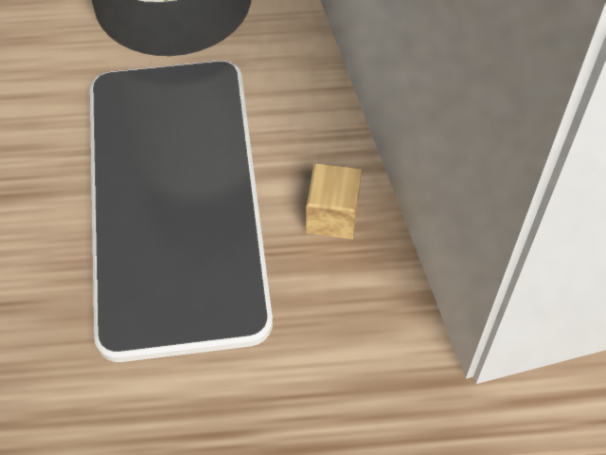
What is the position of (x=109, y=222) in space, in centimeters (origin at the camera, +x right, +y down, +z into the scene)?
(-9.0, -0.2, 44.0)

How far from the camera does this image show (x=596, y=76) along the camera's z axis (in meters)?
0.24

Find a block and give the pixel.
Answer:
(333, 200)

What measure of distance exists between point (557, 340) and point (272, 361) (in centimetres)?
12.1

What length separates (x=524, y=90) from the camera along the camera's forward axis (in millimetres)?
275

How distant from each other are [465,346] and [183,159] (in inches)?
6.40

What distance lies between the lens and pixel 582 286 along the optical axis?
1.140ft

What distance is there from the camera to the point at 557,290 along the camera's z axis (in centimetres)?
34.4

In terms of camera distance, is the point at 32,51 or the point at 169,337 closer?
the point at 169,337

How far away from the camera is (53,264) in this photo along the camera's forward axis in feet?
1.44

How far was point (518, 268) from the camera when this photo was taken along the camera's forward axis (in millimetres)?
324

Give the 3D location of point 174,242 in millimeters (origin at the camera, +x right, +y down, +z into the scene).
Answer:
(-59, 7, 435)

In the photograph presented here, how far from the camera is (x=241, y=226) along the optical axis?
1.441 ft

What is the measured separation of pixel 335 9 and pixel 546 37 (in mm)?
253

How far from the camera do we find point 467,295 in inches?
14.88

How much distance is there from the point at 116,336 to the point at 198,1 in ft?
0.58

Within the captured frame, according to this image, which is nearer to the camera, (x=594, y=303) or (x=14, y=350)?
(x=594, y=303)

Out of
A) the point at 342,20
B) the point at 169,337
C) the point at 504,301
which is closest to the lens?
the point at 504,301
